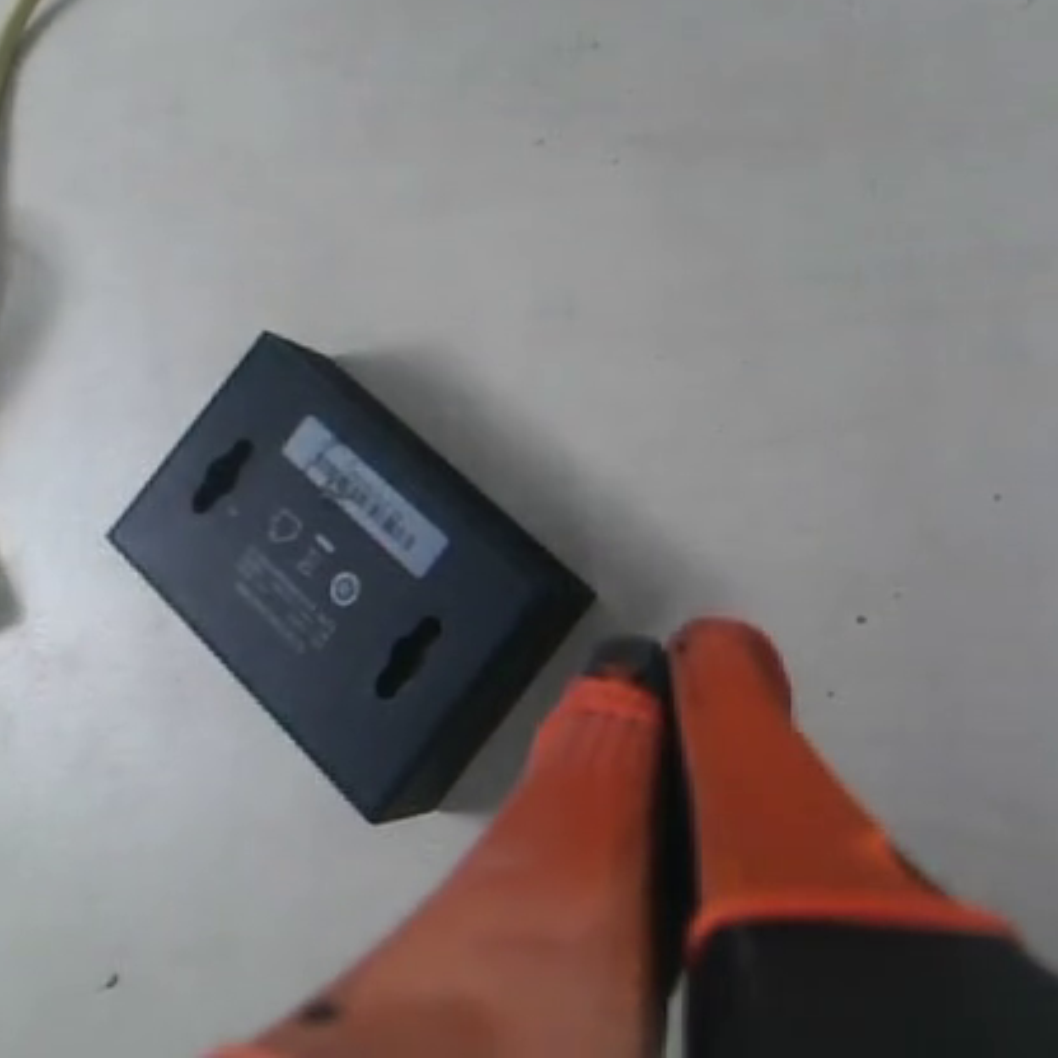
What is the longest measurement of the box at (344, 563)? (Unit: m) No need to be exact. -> Roughly 0.09 m at its longest.
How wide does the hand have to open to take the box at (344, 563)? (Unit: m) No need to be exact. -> Probably around 0.06 m.
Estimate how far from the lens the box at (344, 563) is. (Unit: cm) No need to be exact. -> 24 cm.
